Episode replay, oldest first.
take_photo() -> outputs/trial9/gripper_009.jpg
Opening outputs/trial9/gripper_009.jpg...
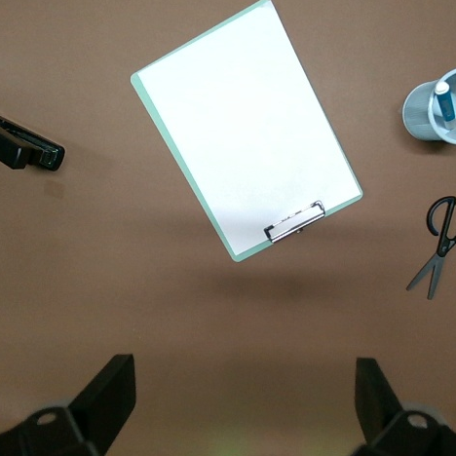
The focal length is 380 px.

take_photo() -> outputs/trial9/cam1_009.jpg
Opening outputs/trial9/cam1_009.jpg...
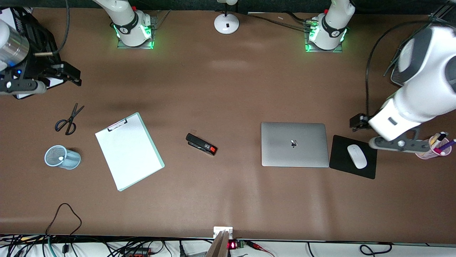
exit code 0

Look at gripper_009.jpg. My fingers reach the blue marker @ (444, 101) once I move 0.221 m to the right, 0.181 m up and 0.310 m forward.
